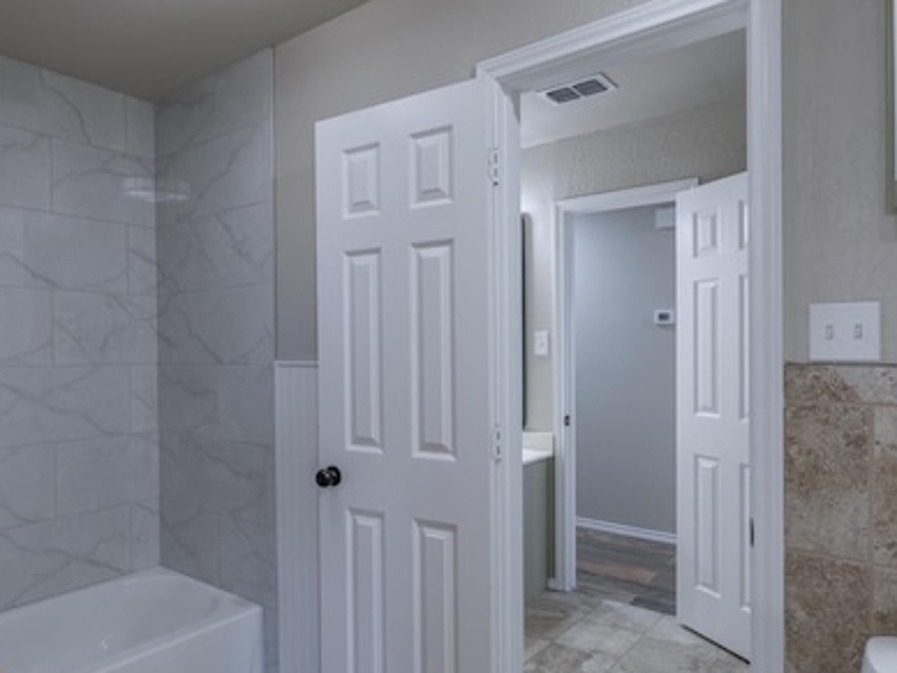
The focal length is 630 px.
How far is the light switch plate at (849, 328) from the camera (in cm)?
121.0
